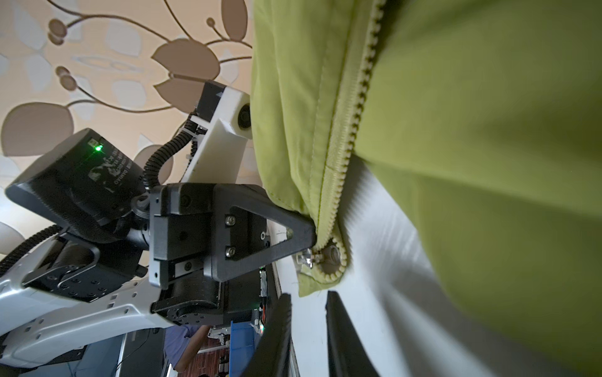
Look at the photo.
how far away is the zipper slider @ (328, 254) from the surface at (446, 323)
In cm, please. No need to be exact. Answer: About 8 centimeters.
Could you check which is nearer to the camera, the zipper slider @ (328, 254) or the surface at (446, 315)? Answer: The surface at (446, 315).
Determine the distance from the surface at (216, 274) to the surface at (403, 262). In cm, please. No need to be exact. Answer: About 14 centimeters.
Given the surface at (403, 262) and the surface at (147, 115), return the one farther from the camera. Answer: The surface at (147, 115).
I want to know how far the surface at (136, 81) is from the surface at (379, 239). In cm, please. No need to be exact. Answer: About 60 centimeters.
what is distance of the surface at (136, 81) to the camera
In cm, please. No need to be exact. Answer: About 47 centimeters.
